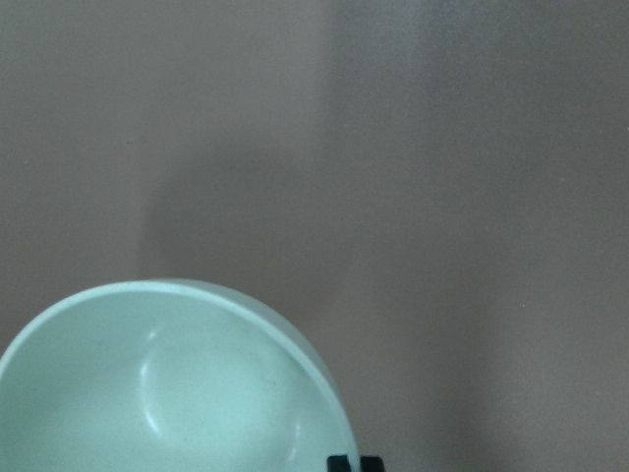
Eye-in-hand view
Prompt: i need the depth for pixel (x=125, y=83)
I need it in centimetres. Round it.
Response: 27

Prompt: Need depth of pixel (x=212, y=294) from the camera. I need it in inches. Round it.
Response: 8

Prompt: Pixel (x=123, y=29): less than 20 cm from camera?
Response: no

